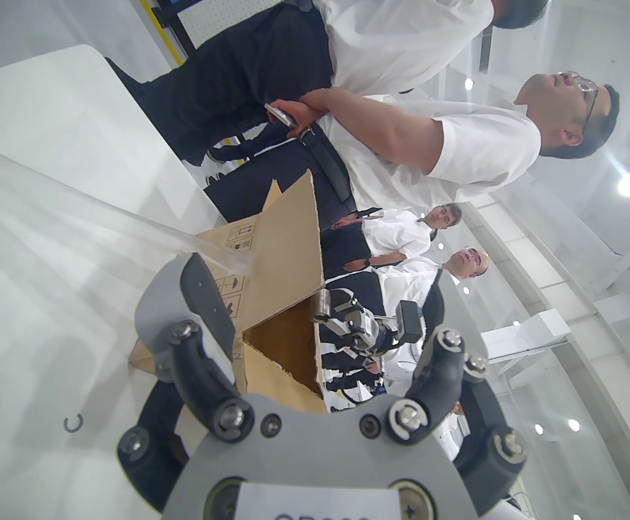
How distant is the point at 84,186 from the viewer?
0.937ft

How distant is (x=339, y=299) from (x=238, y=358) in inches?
8.48

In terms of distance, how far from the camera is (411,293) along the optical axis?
1.308 m

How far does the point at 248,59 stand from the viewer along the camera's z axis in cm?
61.4

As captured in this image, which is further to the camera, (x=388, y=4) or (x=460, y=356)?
(x=388, y=4)

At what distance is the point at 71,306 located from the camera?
242 millimetres

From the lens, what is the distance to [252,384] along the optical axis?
9.29 inches

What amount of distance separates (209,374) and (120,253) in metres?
0.347

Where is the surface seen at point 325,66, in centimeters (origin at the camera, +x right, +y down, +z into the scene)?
(1.5, -53.4, 62.6)

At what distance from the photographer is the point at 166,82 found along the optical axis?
0.673m

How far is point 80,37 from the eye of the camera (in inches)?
37.31

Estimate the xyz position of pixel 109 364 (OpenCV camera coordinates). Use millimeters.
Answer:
(-247, 122, 261)

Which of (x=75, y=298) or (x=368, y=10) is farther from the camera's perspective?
(x=368, y=10)

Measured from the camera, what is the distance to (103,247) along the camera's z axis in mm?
291

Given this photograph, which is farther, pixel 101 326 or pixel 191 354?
pixel 101 326

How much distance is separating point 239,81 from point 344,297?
2.239ft

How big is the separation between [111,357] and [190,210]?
0.309 meters
